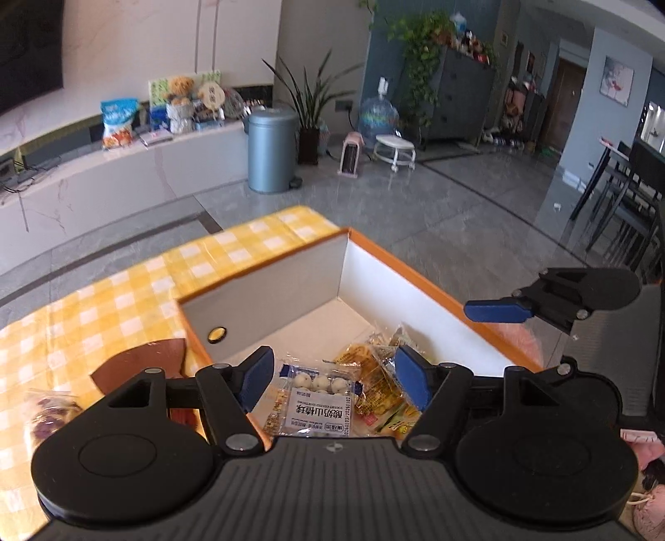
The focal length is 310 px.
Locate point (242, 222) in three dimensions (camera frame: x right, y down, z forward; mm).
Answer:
(-385, -241, 1258)

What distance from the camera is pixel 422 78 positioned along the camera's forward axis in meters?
1.99

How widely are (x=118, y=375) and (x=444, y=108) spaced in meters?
2.71

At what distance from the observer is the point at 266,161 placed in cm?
136.5

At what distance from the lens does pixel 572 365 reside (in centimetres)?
11.5

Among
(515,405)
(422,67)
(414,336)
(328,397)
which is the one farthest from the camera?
(422,67)

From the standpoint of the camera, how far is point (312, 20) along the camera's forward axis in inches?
54.26

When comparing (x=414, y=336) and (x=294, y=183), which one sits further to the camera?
(x=294, y=183)

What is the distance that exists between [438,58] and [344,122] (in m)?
0.94

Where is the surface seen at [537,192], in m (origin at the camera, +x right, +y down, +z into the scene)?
(1.755, -0.750, 2.198)

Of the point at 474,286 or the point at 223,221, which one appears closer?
the point at 474,286

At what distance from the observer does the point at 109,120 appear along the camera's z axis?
1017 millimetres

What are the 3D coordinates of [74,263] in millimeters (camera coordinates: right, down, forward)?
(-1065, -66, 942)

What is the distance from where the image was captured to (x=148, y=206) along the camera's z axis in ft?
4.08

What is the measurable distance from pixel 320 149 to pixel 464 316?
1772 millimetres

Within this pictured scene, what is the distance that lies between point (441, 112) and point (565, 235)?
138.6cm

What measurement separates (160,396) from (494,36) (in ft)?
13.72

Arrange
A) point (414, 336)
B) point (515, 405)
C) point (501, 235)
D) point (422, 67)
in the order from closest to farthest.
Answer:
1. point (515, 405)
2. point (414, 336)
3. point (501, 235)
4. point (422, 67)

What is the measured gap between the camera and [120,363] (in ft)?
0.92

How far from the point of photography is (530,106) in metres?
3.52

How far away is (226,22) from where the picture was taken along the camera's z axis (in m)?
1.11

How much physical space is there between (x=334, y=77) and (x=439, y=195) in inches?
38.40
